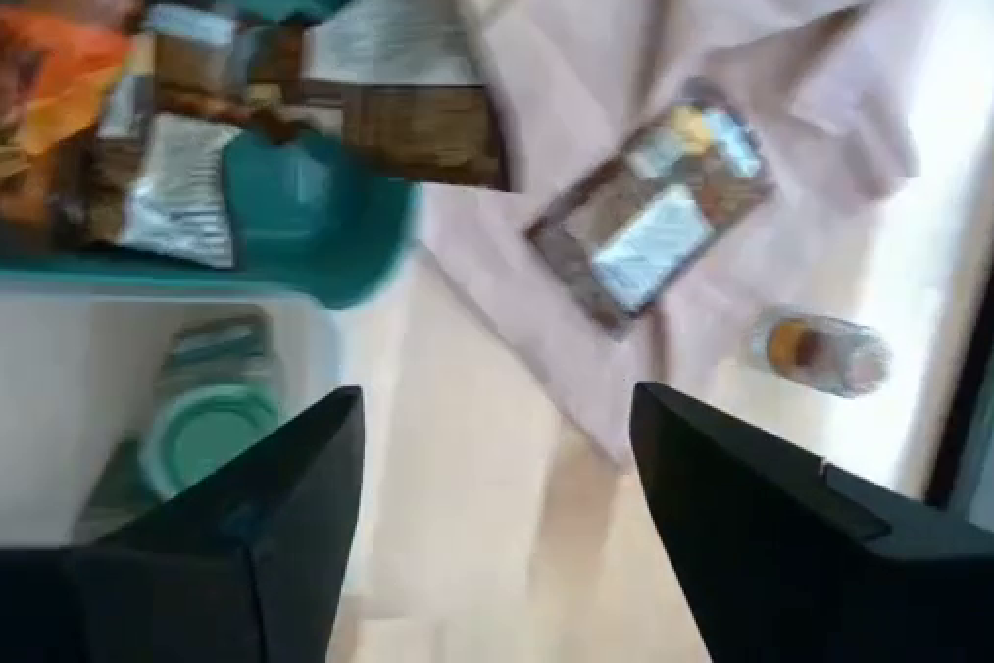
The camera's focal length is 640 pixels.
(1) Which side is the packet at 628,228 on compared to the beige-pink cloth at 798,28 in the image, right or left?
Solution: left
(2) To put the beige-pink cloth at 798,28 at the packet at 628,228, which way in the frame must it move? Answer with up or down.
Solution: down
